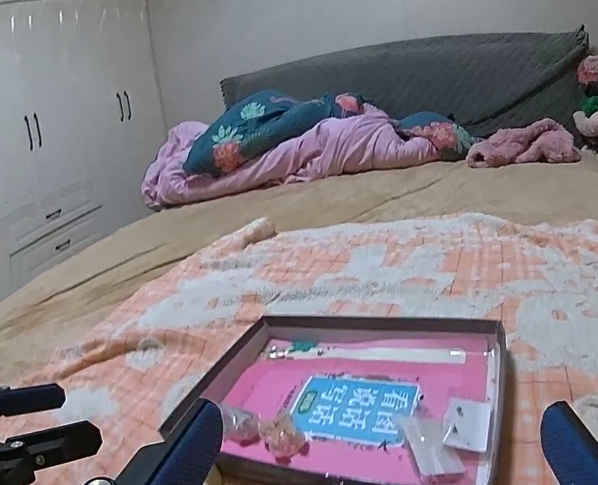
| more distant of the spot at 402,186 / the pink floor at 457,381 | the spot at 402,186 |
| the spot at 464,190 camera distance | 108.4 cm |
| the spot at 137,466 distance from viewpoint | 8.0 cm |
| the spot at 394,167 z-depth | 155.9 cm |
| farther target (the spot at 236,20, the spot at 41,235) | the spot at 236,20 |
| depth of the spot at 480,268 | 60.6 cm |
